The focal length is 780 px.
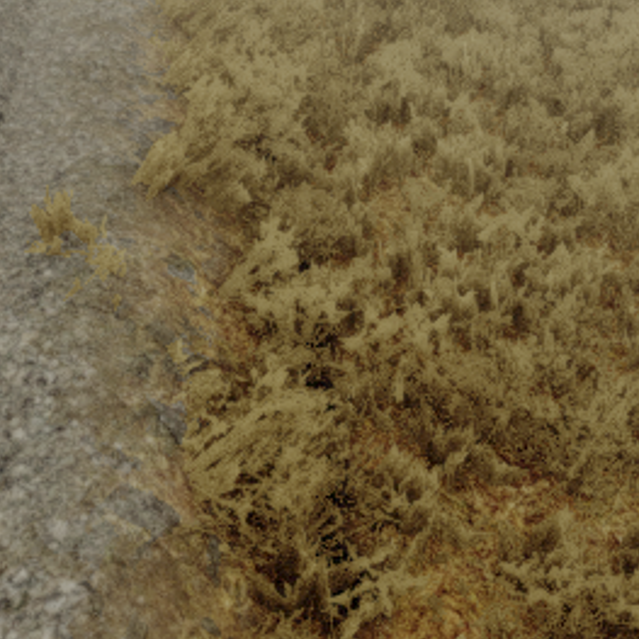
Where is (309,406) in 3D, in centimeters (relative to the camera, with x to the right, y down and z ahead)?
(-5, 35, 361)

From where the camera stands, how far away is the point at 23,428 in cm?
360

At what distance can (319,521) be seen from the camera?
3.63 metres

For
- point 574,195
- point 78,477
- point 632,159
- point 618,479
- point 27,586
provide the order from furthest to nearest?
point 574,195
point 632,159
point 618,479
point 78,477
point 27,586

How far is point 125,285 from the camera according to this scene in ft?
14.1

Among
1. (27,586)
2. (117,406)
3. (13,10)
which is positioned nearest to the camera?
(27,586)

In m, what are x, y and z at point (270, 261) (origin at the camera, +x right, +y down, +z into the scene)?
(-0.31, -0.40, 4.98)

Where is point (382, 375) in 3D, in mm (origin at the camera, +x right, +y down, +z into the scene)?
(338, 261, 4365)

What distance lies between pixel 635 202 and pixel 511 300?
1.25 m

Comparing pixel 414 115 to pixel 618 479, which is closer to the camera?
pixel 618 479

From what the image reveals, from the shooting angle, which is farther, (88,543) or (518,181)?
(518,181)

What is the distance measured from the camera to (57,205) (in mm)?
4254

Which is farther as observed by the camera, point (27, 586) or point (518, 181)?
point (518, 181)

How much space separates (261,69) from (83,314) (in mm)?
2628

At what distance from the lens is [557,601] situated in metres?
3.31

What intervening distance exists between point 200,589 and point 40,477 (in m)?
0.81

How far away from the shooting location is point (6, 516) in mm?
3338

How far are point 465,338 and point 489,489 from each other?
861mm

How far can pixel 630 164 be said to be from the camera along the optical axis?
17.1 ft

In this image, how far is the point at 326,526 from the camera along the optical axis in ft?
13.0

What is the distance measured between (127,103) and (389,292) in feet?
7.73

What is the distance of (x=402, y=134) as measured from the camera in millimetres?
5771

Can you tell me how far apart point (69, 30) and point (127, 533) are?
4.36m
